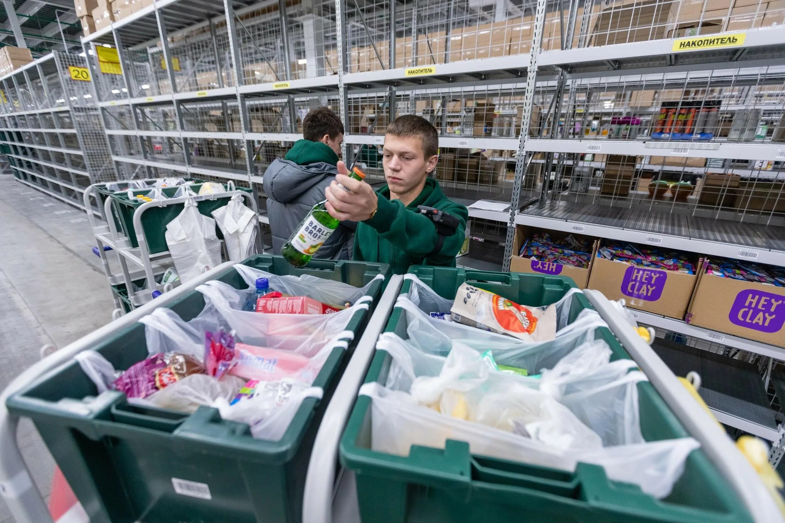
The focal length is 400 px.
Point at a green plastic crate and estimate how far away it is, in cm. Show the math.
Position in the image: (160, 215)
Opposite edges: (121, 223), (250, 193)
Span in the image = √((250 − 121)² + (223 − 193)²) = 132 px
Actual span ≈ 55.5 cm
Depth = focal length × actual span / span in the image = 400 × 55.5 / 132 = 168.2 cm
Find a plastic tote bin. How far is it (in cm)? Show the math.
Position in the image: (510, 480)
Opposite edges: (350, 420), (733, 492)
Span in the image = √((733 − 350)² + (492 − 420)²) = 390 px
Actual span ≈ 40.2 cm
Depth = focal length × actual span / span in the image = 400 × 40.2 / 390 = 41.2 cm
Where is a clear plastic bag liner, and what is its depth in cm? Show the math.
Position in the image: (512, 447)
Opposite edges: (371, 418), (682, 470)
Span in the image = √((682 − 371)² + (470 − 418)²) = 315 px
Actual span ≈ 34.6 cm
Depth = focal length × actual span / span in the image = 400 × 34.6 / 315 = 43.9 cm
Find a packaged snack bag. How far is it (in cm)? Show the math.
Position in the image: (503, 315)
Opposite edges: (454, 301), (555, 329)
Span in the image = √((555 − 454)² + (329 − 301)²) = 105 px
Actual span ≈ 17.7 cm
Depth = focal length × actual span / span in the image = 400 × 17.7 / 105 = 67.4 cm
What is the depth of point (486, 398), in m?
0.520
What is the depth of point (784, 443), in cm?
118.3
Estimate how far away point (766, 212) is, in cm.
144.1
